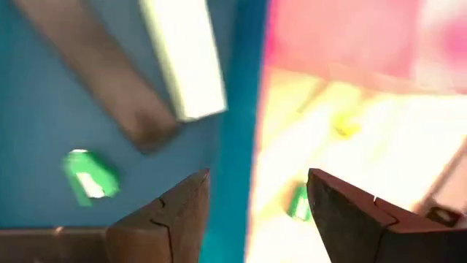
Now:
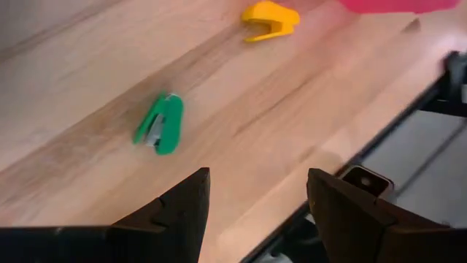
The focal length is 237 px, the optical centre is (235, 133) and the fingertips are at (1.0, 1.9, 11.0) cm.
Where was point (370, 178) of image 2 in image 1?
[446, 214]
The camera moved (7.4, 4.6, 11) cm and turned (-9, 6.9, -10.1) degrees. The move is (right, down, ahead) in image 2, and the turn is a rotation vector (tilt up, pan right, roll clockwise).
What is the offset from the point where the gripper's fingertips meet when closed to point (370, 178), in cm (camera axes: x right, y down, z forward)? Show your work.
Same point in image 1: (446, 214)
Lens distortion: small, but there's too little parallax to triangulate reliably
Depth ~ 23.3 cm
Right of the camera = (x - centre x) * depth / focal length = (370 - 235) * 23.3 / 237 = 13.3 cm
Down from the camera = (y - centre y) * depth / focal length = (178 - 133) * 23.3 / 237 = 4.4 cm
From the fingertips = (right, down, depth) - fingertips = (13.3, 4.4, 23.3) - (1.0, 1.9, 11.0) = (12.3, 2.5, 12.3) cm
Between the fingers? no
